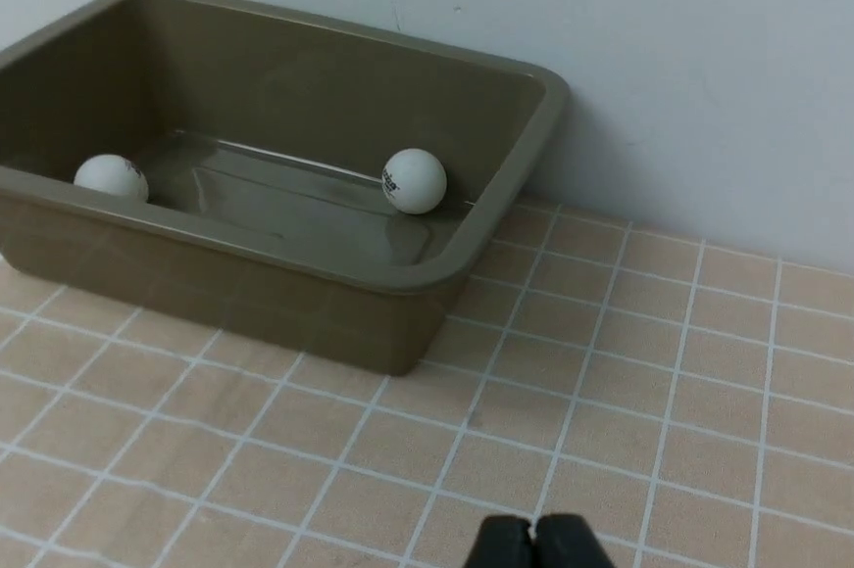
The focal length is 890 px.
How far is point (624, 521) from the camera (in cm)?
40.2
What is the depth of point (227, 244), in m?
0.384
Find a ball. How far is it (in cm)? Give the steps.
Pixel: (412, 179)
Opposite edges: (390, 157), (437, 204)
Apparent size = sqrt((437 - 390)^2 + (204 - 157)^2) = 66 px
Real size ≈ 4.0 cm
Depth = focal length * real size / apparent size = 890 * 4.0 / 66 = 53.9 cm
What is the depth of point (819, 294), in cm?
53.3
